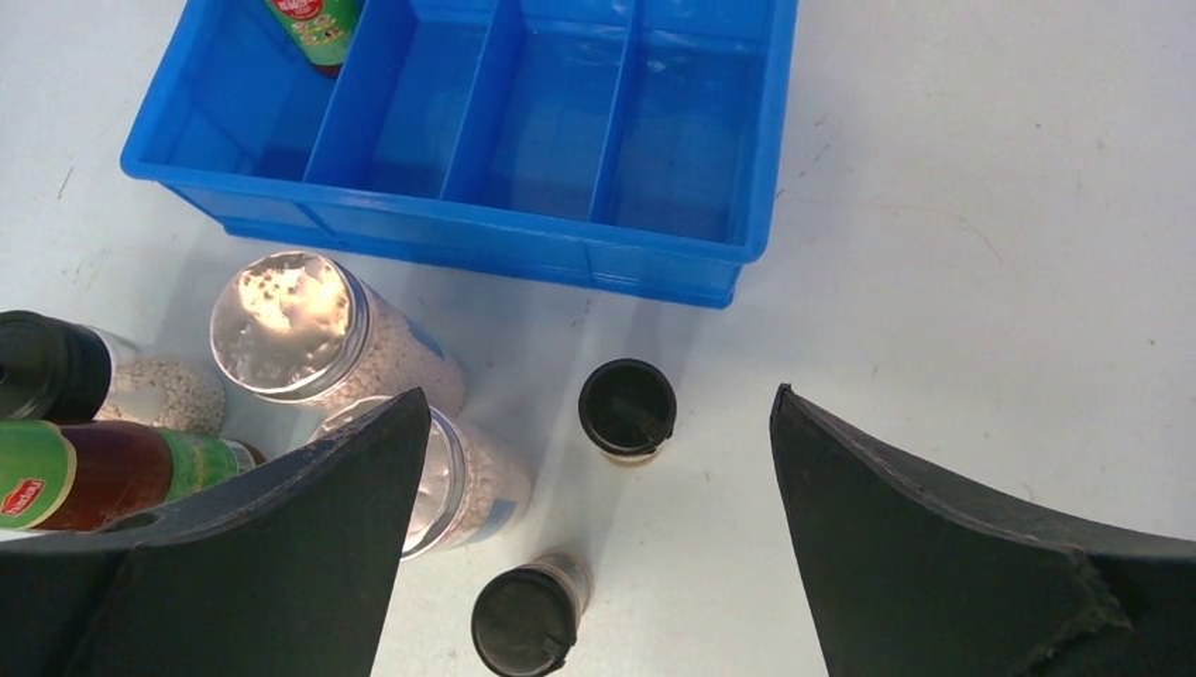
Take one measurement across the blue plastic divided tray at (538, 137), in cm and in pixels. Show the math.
True size ≈ 34.7 cm
Edges: (153, 82), (778, 156)
Size in pixels = √((778 - 153)² + (156 - 82)²) = 629 px
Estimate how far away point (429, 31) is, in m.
0.433
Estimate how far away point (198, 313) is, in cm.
39.1
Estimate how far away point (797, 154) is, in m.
0.397
